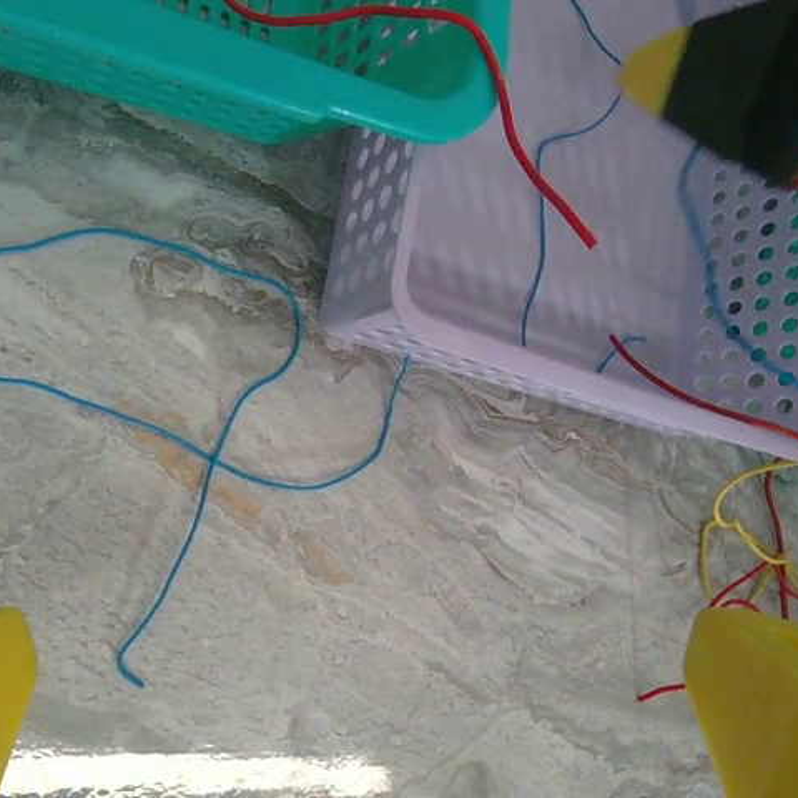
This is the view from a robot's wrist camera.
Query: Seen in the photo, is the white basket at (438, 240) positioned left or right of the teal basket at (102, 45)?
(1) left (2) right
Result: 2
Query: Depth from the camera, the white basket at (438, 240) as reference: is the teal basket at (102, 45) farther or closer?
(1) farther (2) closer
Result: 2
